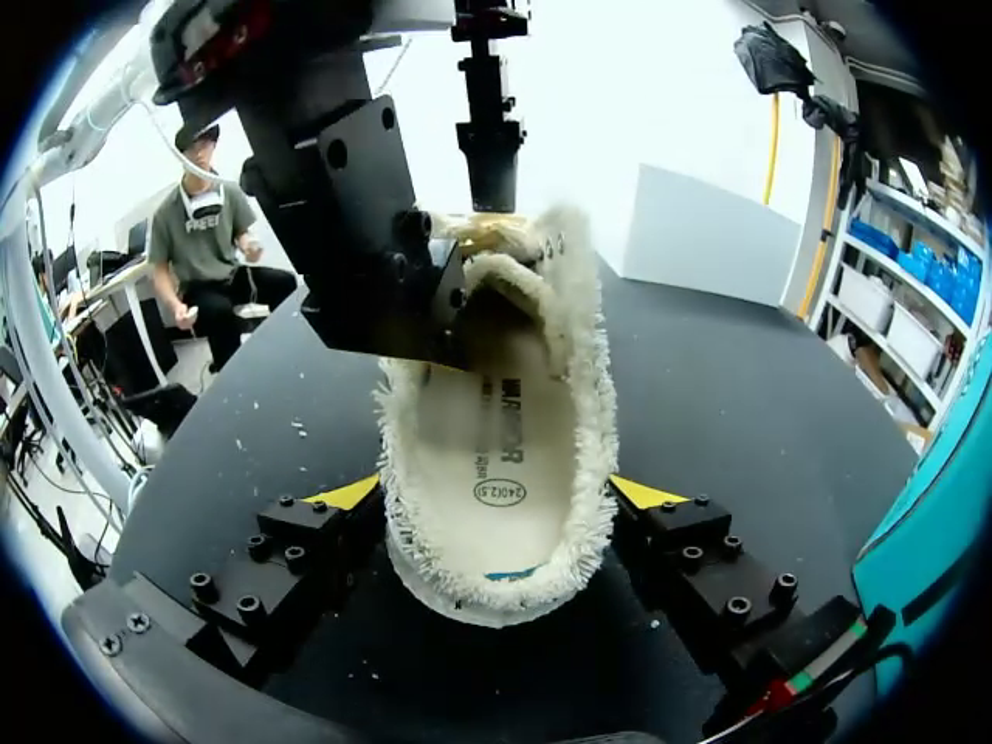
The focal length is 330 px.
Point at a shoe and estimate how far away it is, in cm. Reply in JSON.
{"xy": [492, 440], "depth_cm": 12.1}
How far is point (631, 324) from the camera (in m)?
0.259
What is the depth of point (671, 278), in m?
0.353
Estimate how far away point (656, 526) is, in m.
0.067
